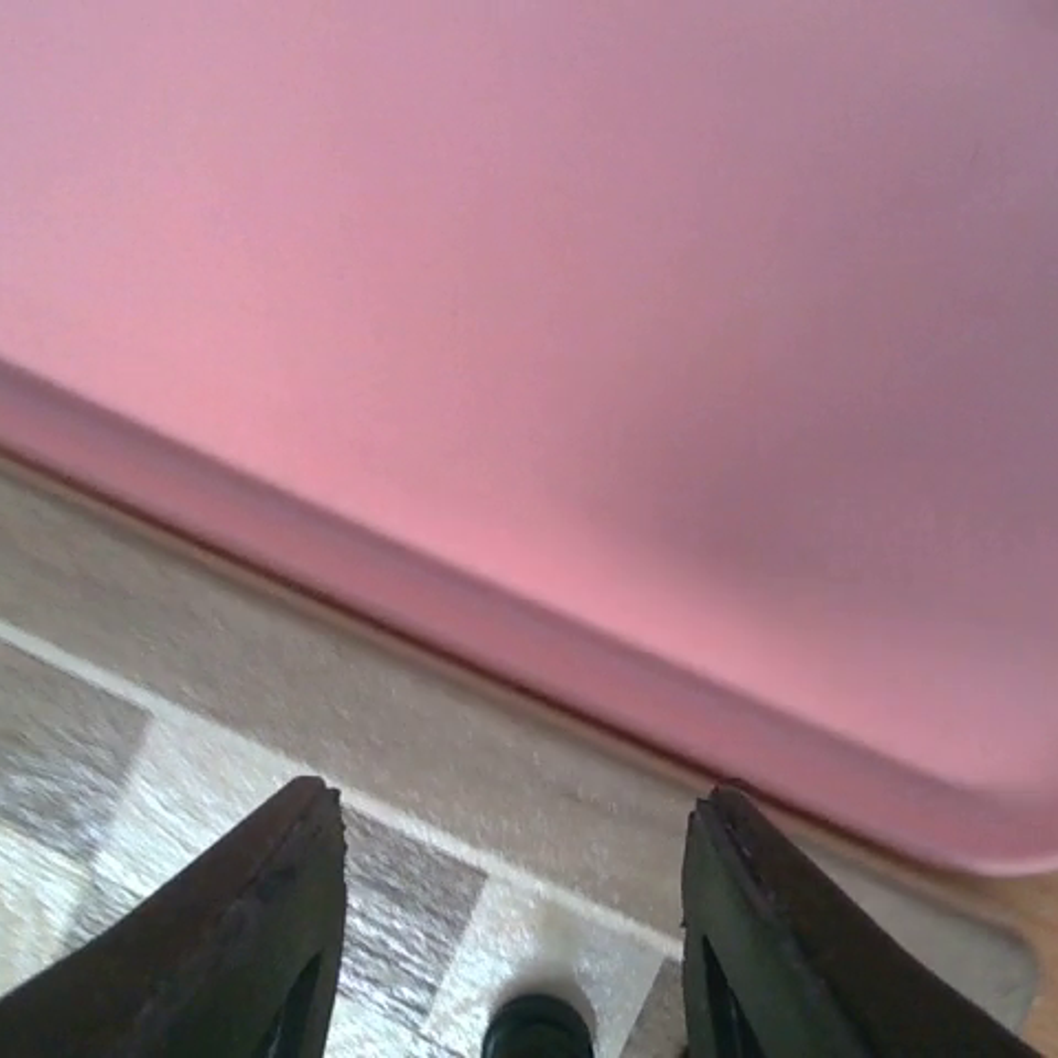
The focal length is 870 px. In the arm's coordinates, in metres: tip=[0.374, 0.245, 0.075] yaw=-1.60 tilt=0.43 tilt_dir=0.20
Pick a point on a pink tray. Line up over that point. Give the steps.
Pink tray: pixel (728, 364)
Going straight down, the gripper lands at: (550, 735)
Error right in the picture ≈ 0.029 m
Error up in the picture ≈ 0.061 m
Picture right, in the arm's axes = (cos(yaw), sin(yaw)) = (cos(-1.60), sin(-1.60)) = (-0.029, -1.000)
Picture up, in the arm's axes = (-sin(yaw), cos(yaw)) = (1.000, -0.029)
Move = error right × picture right + error up × picture up = 0.029 × (-0.029, -1.000) + 0.061 × (1.000, -0.029) = (0.060, -0.031) m
New position = tip + move = (0.374, 0.245) + (0.060, -0.031) = (0.434, 0.214) m
Length of the move = √(0.060² + (-0.031)²) = 0.068 m
Lined up before the move (within 0.02 m)? 0.068 ≥ 0.02, so no
